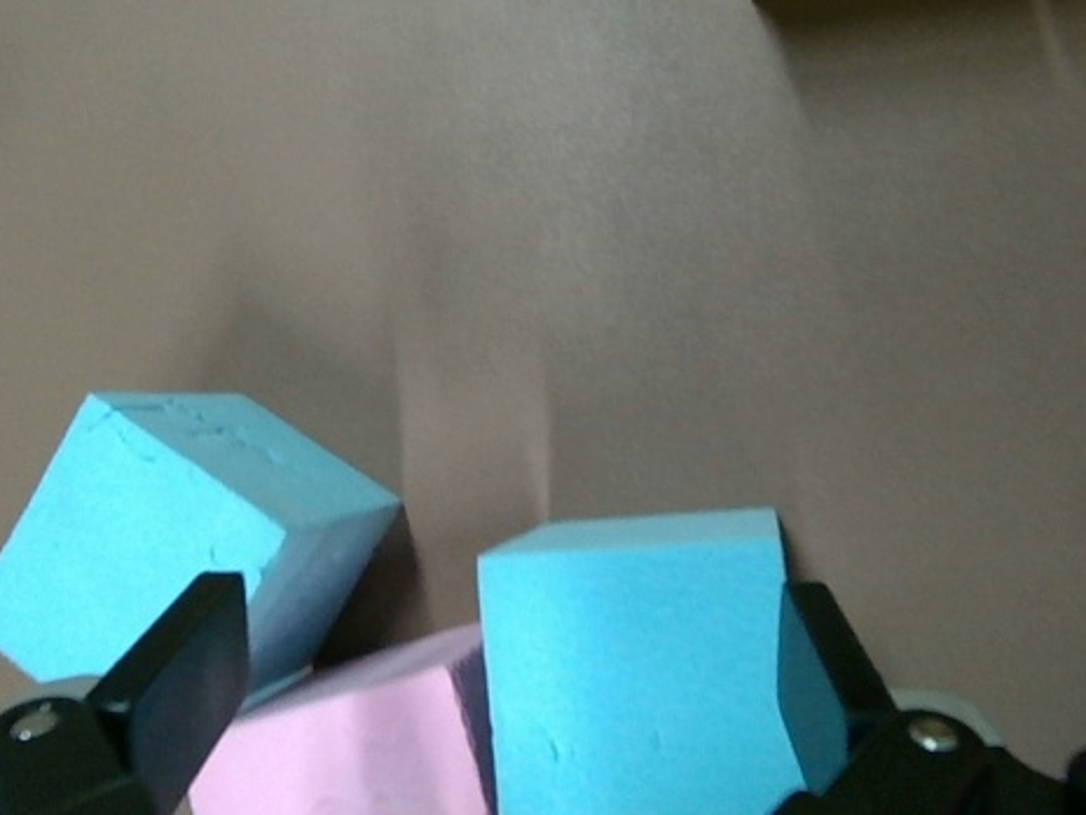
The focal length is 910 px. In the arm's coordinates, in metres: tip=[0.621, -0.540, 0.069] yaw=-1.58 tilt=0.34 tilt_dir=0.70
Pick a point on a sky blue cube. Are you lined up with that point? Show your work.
Sky blue cube: pixel (635, 666)
Where the gripper would land: (530, 617)
Error right in the image ≈ 0.020 m
Error up in the image ≈ -0.009 m
Image right, in the arm's axes = (cos(yaw), sin(yaw)) = (cos(-1.58), sin(-1.58)) = (-0.009, -1.000)
Image up, in the arm's axes = (-sin(yaw), cos(yaw)) = (1.000, -0.009)
Move = error right × image right + error up × image up = 0.020 × (-0.009, -1.000) + (-0.009) × (1.000, -0.009) = (-0.009, -0.020) m
Target = tip + move = (0.621, -0.540) + (-0.009, -0.020) = (0.612, -0.560) m
Distance to move = √((-0.009)² + (-0.020)²) = 0.022 m
Lined up (within 0.02 m)? 0.022 ≥ 0.02, so no
